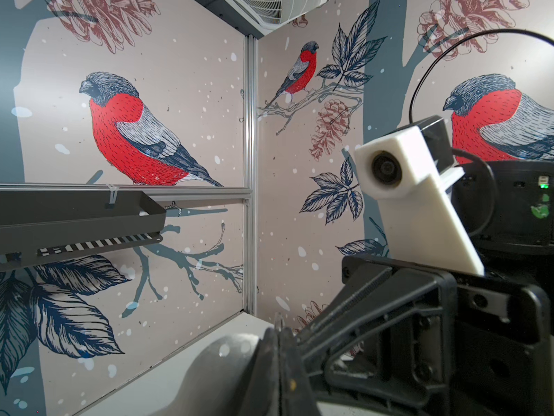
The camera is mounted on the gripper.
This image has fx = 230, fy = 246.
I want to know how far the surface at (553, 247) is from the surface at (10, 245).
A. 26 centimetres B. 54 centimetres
B.
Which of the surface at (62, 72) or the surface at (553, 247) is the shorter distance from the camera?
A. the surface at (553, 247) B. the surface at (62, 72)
A.
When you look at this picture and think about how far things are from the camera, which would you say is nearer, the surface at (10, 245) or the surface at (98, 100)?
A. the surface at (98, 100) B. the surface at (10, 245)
B.
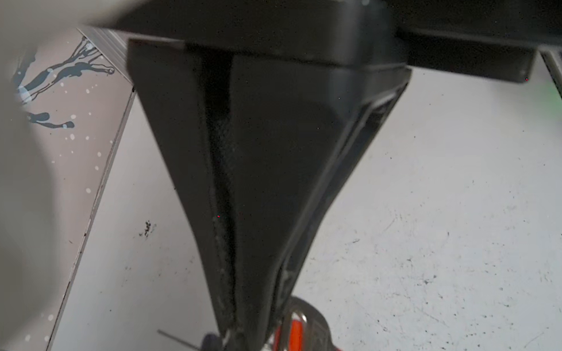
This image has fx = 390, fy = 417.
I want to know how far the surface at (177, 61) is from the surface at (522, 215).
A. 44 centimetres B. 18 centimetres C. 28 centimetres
A.
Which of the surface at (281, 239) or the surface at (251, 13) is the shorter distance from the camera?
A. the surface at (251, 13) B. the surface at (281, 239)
A.
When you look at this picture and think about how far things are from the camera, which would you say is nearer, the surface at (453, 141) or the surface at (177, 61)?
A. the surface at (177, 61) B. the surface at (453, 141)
A.
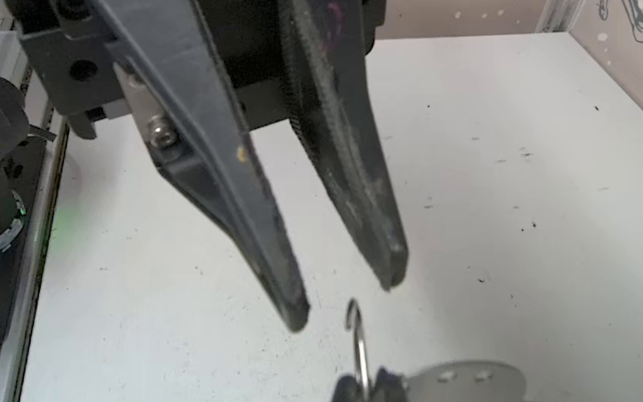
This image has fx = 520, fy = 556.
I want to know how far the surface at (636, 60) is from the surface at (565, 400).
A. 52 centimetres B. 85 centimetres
A.
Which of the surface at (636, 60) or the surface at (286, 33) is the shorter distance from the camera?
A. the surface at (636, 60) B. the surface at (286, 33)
B.
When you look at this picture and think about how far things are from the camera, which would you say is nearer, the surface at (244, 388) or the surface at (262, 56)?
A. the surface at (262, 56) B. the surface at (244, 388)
A.
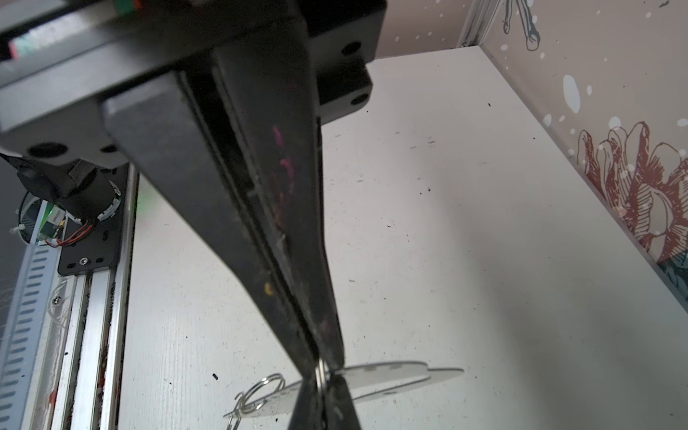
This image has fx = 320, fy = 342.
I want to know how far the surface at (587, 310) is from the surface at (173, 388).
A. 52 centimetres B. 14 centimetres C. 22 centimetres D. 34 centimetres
A.
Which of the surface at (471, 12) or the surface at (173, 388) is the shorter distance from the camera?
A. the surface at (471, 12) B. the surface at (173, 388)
B.
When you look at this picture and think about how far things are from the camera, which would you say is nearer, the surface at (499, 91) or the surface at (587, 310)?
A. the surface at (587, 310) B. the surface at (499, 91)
A.
